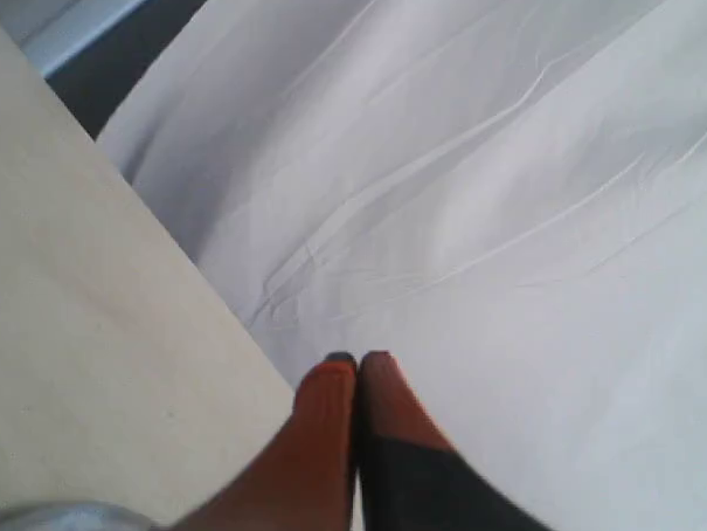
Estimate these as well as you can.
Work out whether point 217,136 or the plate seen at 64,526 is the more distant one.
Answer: point 217,136
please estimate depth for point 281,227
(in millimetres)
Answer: around 762 mm
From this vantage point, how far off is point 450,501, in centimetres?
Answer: around 7 cm
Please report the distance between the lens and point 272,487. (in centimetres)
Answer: around 7 cm
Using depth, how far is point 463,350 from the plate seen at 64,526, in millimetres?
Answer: around 572 mm
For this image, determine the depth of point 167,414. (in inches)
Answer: around 18 in
